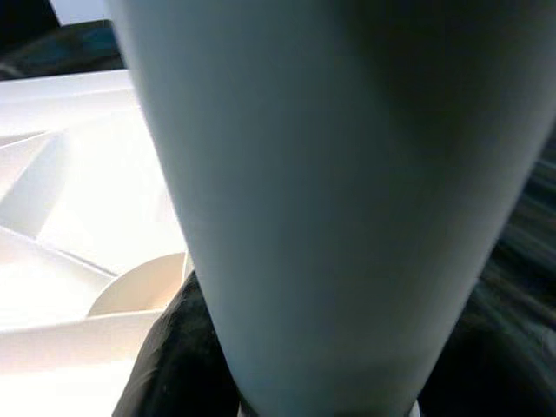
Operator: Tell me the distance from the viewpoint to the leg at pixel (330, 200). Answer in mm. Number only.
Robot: 45
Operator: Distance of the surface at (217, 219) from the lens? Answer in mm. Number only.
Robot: 52
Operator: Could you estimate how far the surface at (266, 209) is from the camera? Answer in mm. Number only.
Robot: 48
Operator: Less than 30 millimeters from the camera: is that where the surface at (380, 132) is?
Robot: no
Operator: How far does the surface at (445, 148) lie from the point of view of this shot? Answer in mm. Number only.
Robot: 43
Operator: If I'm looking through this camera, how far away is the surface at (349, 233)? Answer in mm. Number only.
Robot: 47
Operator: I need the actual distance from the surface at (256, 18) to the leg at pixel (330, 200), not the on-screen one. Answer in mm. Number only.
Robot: 23
